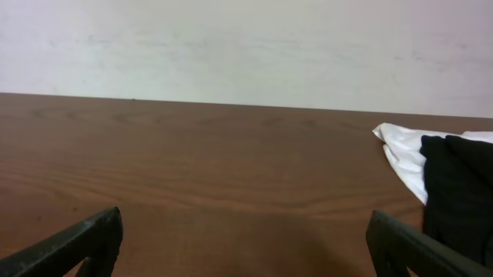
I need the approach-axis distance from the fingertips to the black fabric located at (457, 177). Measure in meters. About 0.234 m
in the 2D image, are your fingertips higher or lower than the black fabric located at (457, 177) Lower
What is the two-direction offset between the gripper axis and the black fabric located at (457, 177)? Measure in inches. 12.2 in to the right, then 5.2 in down
